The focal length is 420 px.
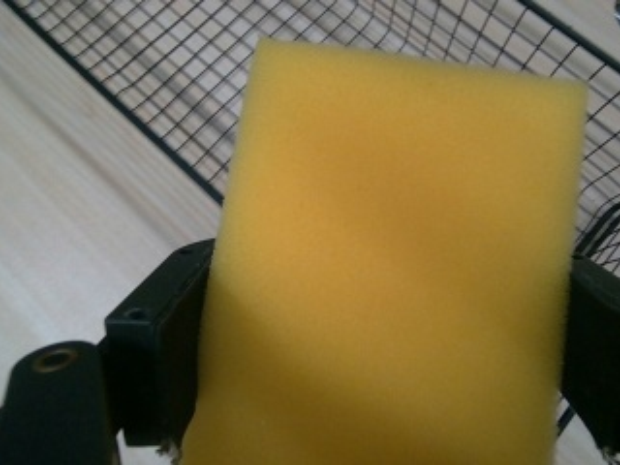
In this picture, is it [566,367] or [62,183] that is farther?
[62,183]

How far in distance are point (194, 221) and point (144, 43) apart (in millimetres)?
118

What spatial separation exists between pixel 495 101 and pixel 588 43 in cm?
13.2

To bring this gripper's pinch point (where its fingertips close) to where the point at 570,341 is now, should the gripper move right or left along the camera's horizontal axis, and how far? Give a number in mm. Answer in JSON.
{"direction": "right", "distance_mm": 32}

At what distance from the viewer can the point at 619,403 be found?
0.062 metres

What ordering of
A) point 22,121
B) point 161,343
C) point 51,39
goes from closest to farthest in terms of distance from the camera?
point 161,343 → point 51,39 → point 22,121

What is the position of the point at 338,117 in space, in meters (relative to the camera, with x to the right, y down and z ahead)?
(0.005, -0.020, 0.074)

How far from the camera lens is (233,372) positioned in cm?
7.4

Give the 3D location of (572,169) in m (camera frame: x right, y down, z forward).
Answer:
(0.046, -0.011, 0.071)

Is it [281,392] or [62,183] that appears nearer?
[281,392]

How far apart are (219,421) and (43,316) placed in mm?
194

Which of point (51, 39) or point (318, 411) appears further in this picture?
point (51, 39)

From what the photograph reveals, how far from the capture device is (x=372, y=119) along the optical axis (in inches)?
2.90

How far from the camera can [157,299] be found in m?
0.068

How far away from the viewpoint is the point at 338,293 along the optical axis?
0.072m

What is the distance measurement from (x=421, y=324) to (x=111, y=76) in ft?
0.829

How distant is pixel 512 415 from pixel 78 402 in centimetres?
6.5

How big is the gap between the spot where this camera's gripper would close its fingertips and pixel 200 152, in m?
0.158

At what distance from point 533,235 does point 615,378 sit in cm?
2.5

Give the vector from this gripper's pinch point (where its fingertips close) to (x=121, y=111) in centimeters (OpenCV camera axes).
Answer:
(-10.7, -6.6, 9.8)

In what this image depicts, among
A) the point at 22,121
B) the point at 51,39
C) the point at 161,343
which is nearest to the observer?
the point at 161,343

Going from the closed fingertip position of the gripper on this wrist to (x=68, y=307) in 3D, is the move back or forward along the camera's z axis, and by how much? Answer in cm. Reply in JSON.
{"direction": "forward", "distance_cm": 11.3}

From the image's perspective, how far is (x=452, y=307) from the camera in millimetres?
70

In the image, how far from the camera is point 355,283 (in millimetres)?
72

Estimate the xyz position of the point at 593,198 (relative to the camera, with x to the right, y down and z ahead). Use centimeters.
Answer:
(15.5, -1.9, 22.1)

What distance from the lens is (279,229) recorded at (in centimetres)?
7.4

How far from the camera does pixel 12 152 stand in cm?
24.7
